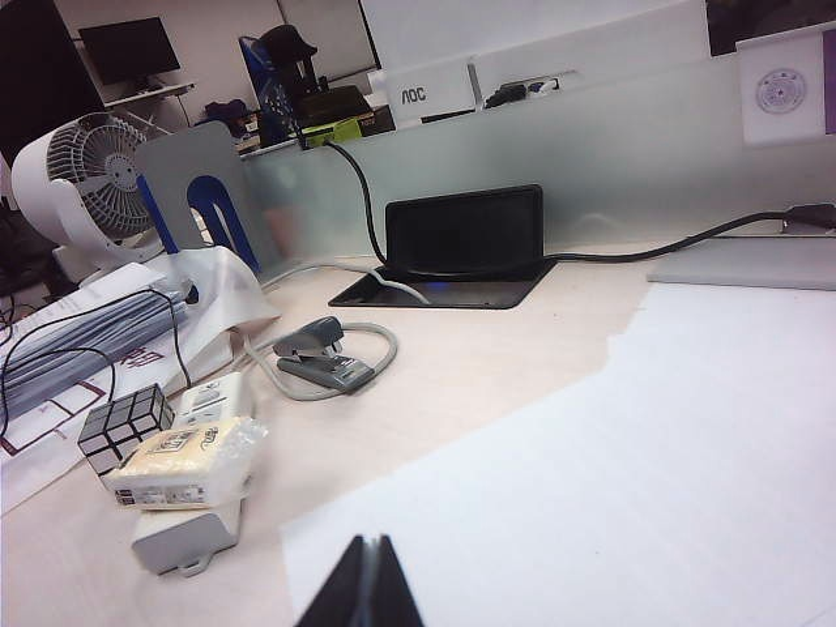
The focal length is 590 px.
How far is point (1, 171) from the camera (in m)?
1.586
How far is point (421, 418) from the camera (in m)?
0.446
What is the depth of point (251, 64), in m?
0.997
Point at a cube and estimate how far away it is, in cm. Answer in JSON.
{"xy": [118, 425], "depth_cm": 45.7}
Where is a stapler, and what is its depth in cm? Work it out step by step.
Pixel: (308, 352)
Edges: (298, 329), (341, 391)
Size in the image = sqrt((341 - 298)**2 + (391 - 329)**2) = 75 px
Actual size ~ 6.9 cm
Distance from the camera = focal length * actual size / size in the image = 590 * 6.9 / 75 = 54.3 cm
